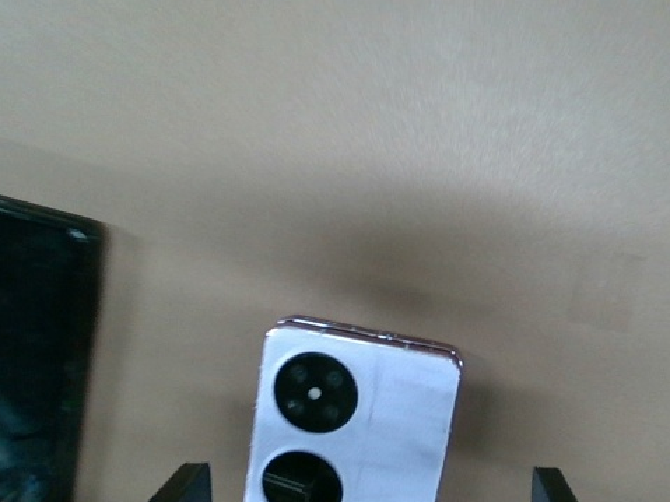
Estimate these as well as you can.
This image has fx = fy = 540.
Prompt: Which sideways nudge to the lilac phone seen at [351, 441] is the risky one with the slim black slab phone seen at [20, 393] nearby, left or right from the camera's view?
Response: Left.

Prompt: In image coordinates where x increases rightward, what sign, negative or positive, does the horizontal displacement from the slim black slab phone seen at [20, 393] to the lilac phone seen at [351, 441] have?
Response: Positive.

